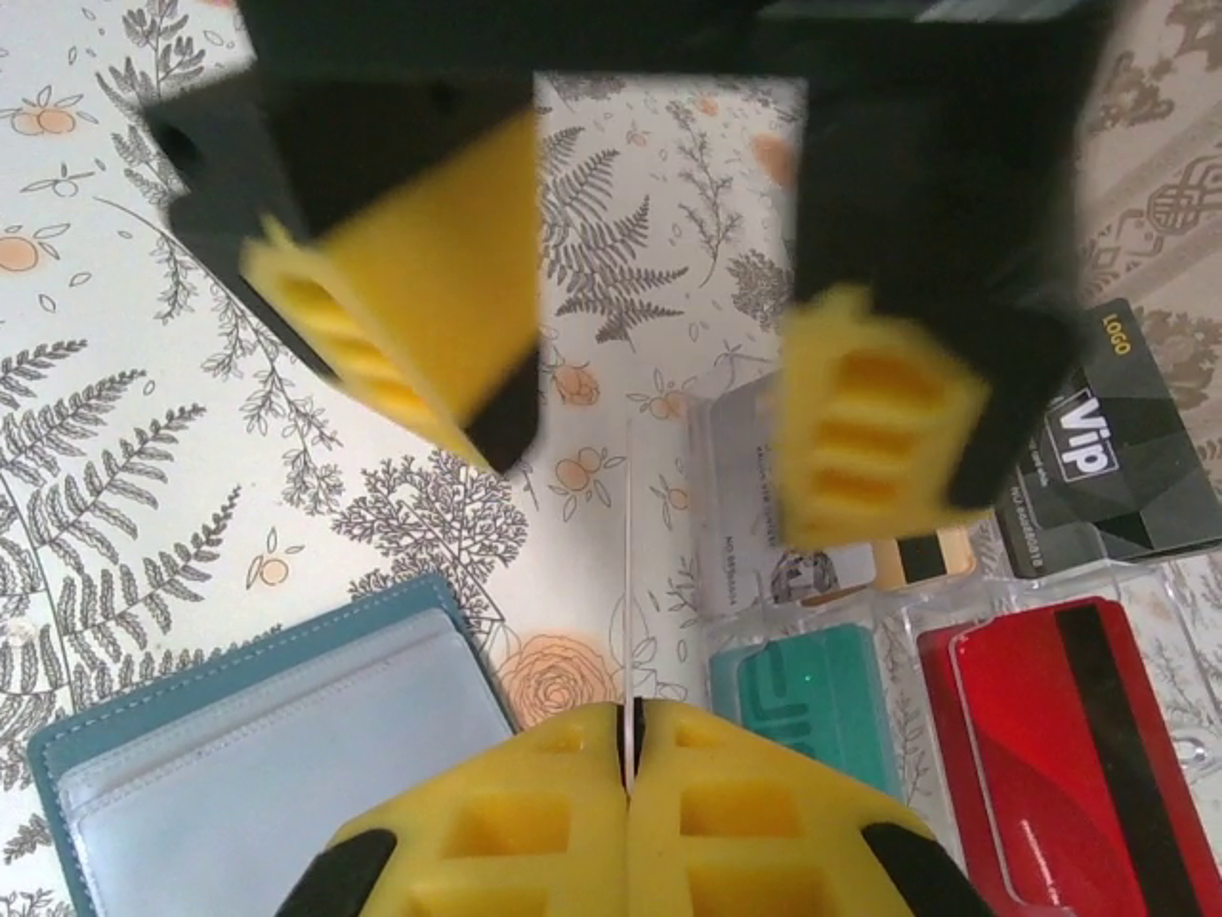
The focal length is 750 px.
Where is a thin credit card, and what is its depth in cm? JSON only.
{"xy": [1051, 726], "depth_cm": 19.8}
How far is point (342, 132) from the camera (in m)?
0.090
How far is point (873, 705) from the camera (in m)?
0.209
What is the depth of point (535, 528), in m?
0.251
